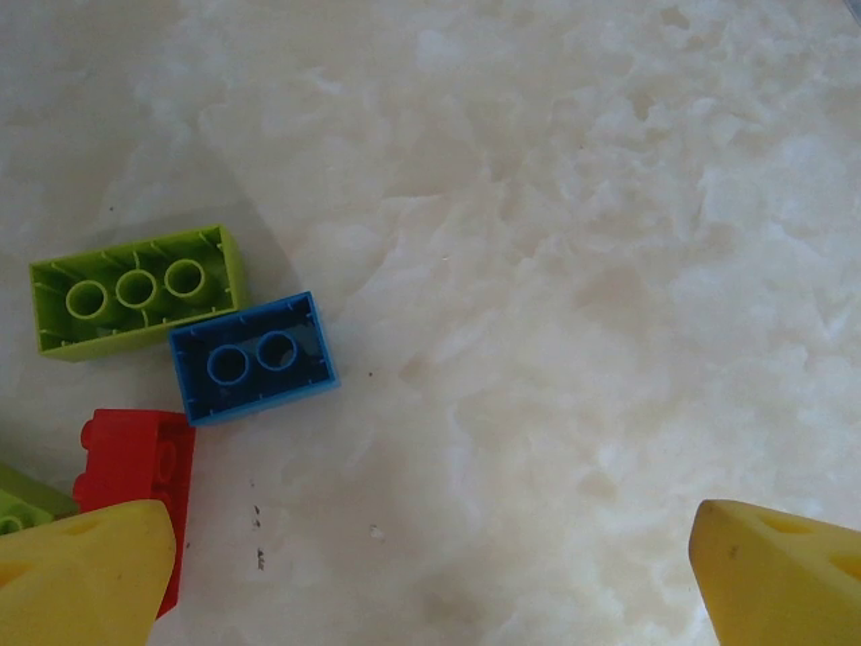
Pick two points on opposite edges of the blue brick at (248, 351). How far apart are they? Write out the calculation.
Actual size: about 3.1 cm
Opposite edges: (237, 313), (264, 405)
Apparent size = sqrt((264 - 237)^2 + (405 - 313)^2) = 96 px
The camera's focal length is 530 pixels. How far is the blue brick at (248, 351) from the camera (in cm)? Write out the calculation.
Depth = focal length * actual size / apparent size = 530 * 3.1 / 96 = 17.1 cm
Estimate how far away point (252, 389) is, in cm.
17.5
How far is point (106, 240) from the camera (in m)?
0.199
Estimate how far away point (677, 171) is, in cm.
22.0
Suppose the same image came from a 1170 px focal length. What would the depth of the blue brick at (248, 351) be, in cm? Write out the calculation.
Depth = focal length * actual size / apparent size = 1170 * 3.1 / 96 = 37.8 cm
